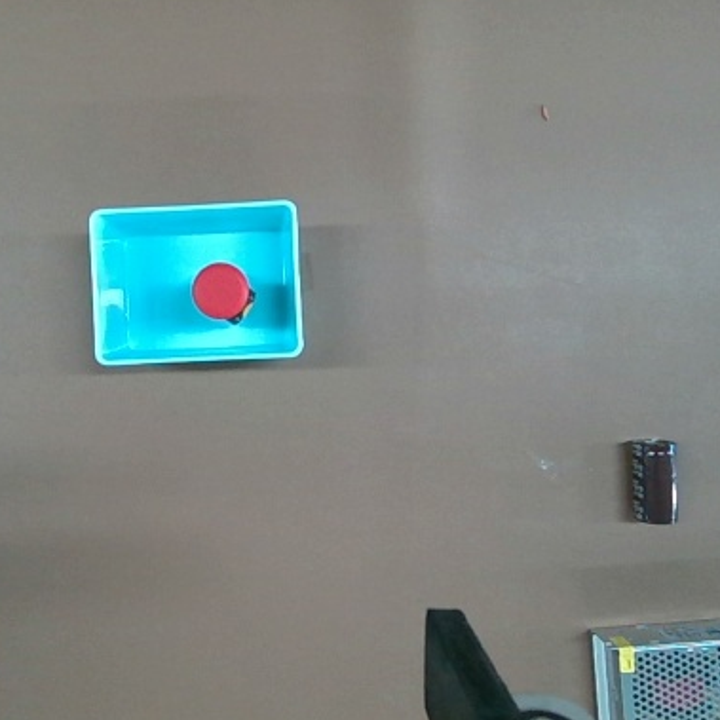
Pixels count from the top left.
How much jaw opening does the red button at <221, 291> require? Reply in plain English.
My estimate is 4.0 centimeters.
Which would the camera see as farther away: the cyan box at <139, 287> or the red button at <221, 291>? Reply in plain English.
The cyan box is the farther one.
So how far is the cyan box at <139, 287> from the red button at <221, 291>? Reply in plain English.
Just about 10.5 centimeters.
